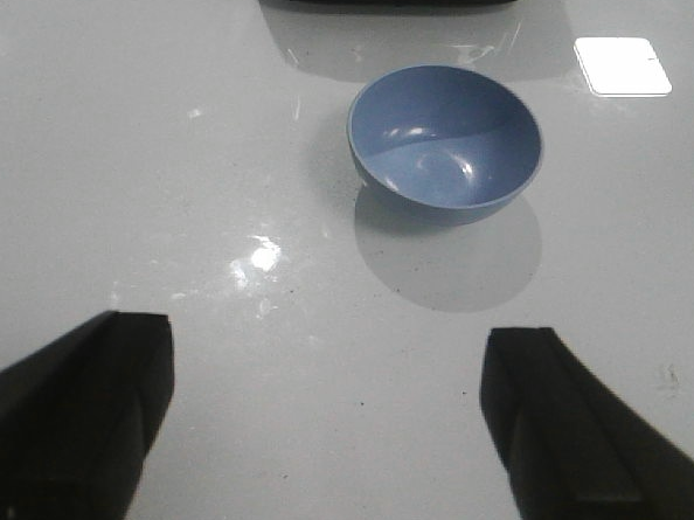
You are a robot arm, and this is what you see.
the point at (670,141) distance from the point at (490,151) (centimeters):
16.4
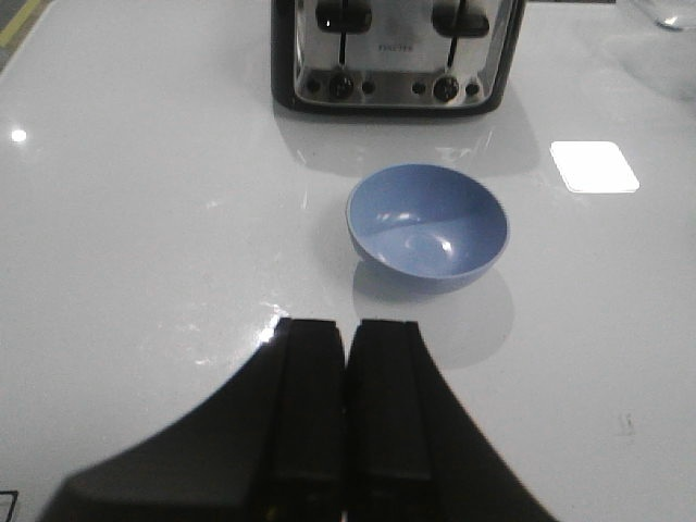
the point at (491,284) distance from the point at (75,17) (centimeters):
66.9
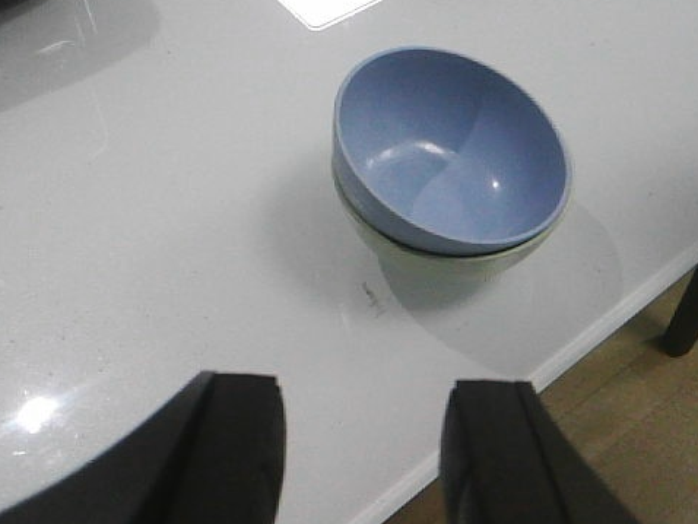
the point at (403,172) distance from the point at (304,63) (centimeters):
14.7
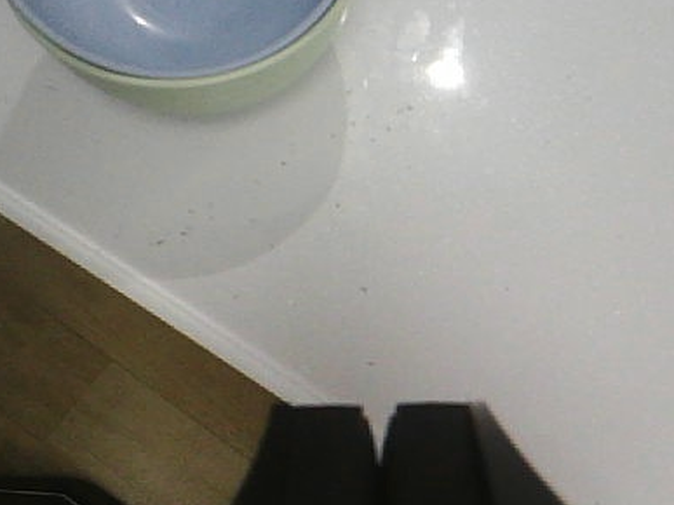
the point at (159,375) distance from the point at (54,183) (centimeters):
82.9
